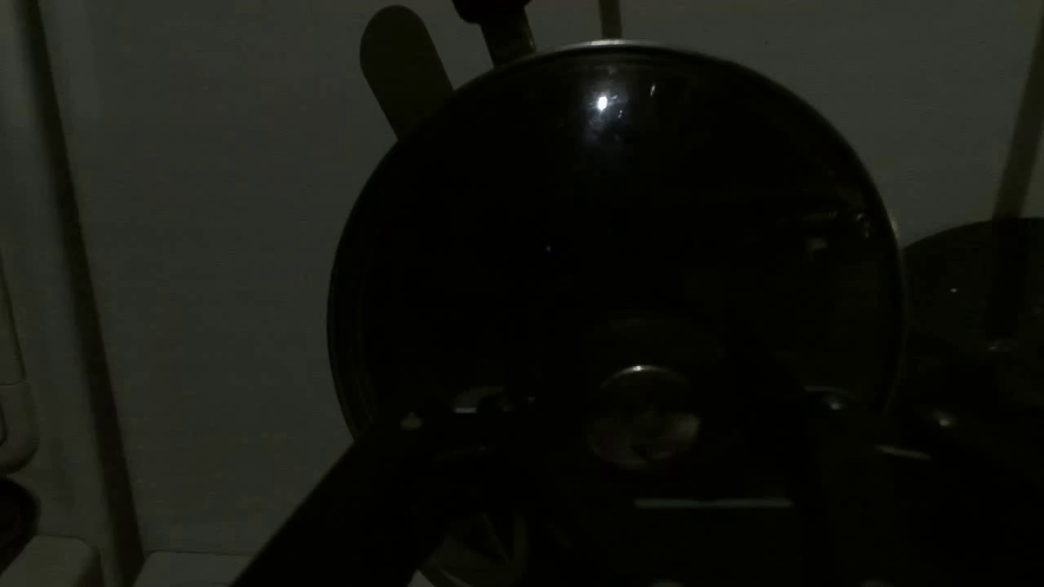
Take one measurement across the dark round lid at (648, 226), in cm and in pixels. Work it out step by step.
Physical size ≈ 17.9 cm
Edge pixels: (340, 245), (884, 213)
Apparent size = √((884 - 340)² + (245 - 213)²) = 545 px
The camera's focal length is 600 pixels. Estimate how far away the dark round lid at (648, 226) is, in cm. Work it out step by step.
Distance = focal length · physical size / apparent size = 600 · 17.9 / 545 = 19.7 cm
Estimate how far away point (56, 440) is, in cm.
37.1
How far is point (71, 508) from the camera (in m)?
0.388
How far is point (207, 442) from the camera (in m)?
0.371
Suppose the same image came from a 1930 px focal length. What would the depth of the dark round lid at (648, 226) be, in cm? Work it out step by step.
Distance = focal length · physical size / apparent size = 1930 · 17.9 / 545 = 63.4 cm
